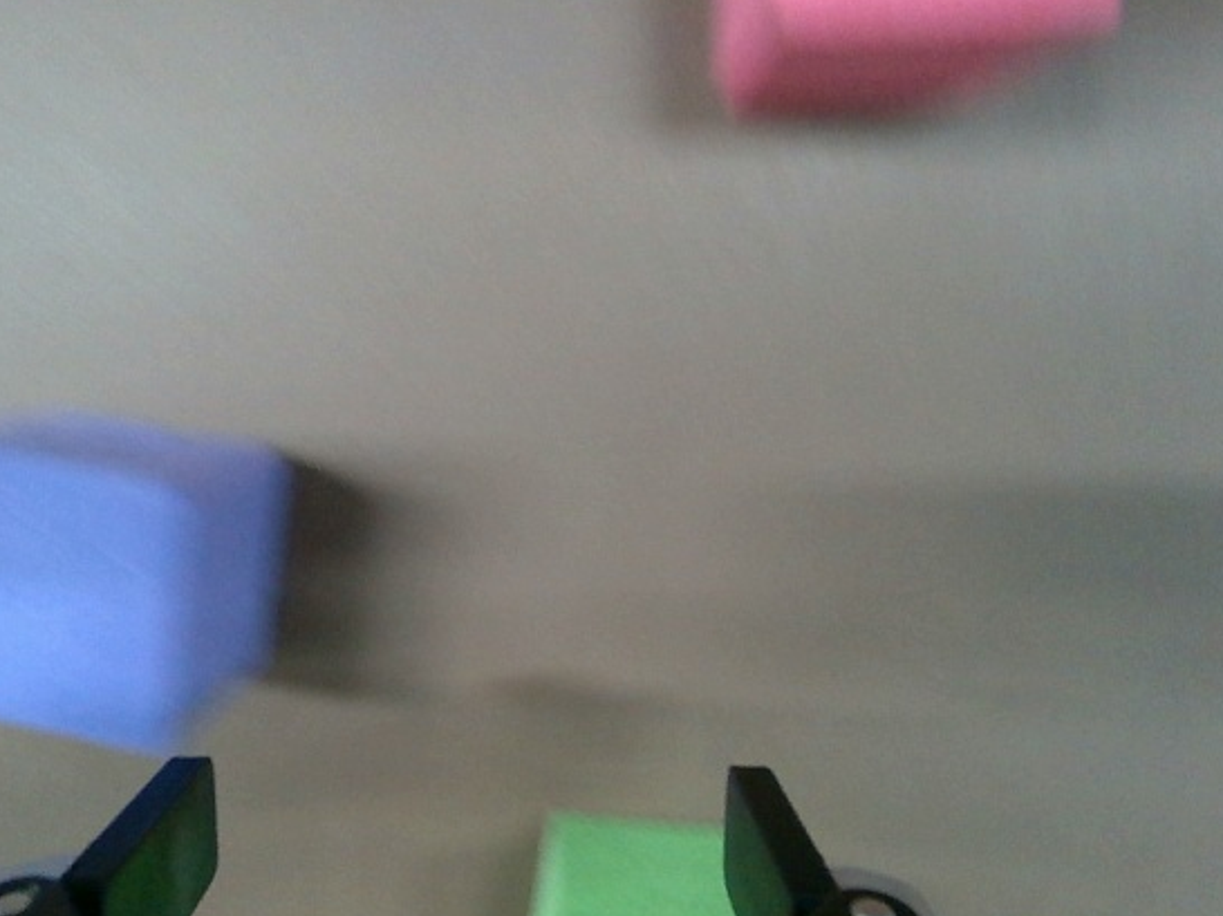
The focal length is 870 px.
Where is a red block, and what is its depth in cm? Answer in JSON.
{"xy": [912, 14], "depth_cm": 15.4}
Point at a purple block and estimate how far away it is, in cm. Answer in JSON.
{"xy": [83, 581], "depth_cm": 16.5}
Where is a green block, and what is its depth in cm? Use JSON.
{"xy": [632, 908], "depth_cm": 20.2}
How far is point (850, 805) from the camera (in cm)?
23.5
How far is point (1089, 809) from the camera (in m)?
0.233
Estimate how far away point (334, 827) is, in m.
0.243
